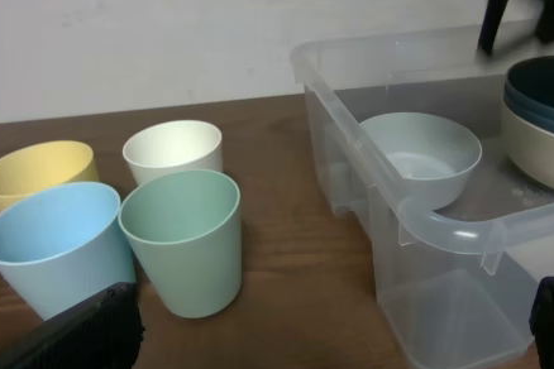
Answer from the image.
> Which side of the yellow cup at pixel 51,163 is the white cup at pixel 177,147 not on, left or right?
left
> Moving rightward in the image from the white cup at pixel 177,147, is the gripper heading away from or toward the light blue cup at pixel 44,241?
away from
> Is the x-value of the pale green cup at pixel 180,217 larger than that of the yellow cup at pixel 51,163 in the image?
yes
> Rotating the image by a half turn, which half holds the light blue cup at pixel 44,241, left or right?
right
> To slide the pale green cup at pixel 180,217 toward the centre of the photo, which side of it should I push, right or left?
left
